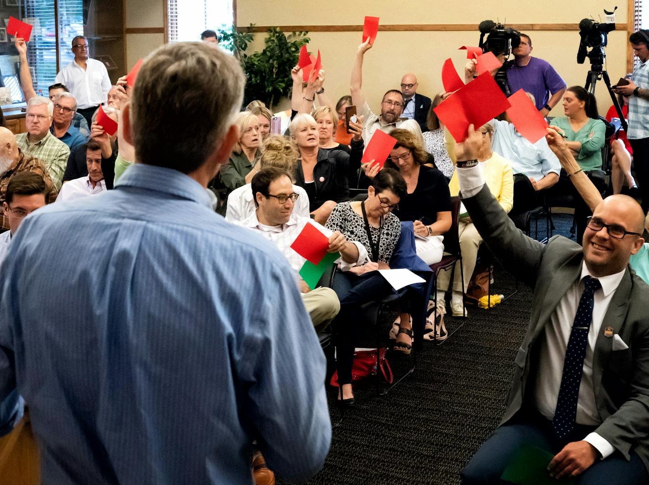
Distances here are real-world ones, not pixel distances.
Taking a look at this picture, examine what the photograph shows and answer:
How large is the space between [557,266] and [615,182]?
2229 mm

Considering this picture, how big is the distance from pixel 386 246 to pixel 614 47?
5.80 metres

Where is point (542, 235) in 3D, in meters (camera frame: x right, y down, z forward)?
(2.04, -0.07, 6.79)

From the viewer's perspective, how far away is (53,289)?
0.95 meters

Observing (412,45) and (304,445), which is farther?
(412,45)

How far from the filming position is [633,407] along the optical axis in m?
2.04

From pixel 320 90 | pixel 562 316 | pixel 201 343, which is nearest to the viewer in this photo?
pixel 201 343

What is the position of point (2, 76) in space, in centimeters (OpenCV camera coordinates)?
(-371, -192, 832)

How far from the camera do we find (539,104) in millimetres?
7578

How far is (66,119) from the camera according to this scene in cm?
621

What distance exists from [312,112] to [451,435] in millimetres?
2944

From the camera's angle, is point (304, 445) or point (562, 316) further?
point (562, 316)

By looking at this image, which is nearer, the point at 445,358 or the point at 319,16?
the point at 445,358

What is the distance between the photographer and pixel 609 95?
8.25 meters

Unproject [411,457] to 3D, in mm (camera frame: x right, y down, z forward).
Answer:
(364, 904, 3027)

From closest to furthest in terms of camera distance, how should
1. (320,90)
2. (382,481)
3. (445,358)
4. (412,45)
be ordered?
(382,481), (445,358), (320,90), (412,45)

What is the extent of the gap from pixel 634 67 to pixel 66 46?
6.92 meters

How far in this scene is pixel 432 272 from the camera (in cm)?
392

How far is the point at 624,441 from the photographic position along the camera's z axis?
6.60 ft

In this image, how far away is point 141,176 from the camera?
0.99 m

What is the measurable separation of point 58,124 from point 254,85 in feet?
12.8

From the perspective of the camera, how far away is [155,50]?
3.38 feet

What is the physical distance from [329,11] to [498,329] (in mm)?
6280
